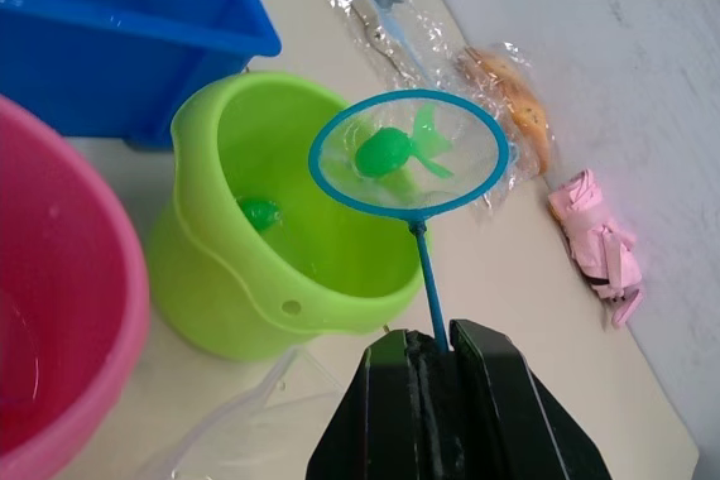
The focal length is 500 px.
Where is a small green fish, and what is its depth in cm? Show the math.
Position in the image: (388, 149)
Edge pixels: (366, 140), (449, 140)
Apparent size = 449 - 366 = 83 px
Actual size: about 3.3 cm
Depth = focal length * actual size / apparent size = 500 * 3.3 / 83 = 19.9 cm
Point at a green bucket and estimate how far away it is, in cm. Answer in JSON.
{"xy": [245, 292], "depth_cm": 18.0}
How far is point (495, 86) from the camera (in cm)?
57.2
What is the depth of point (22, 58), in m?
0.174
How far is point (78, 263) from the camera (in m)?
0.149
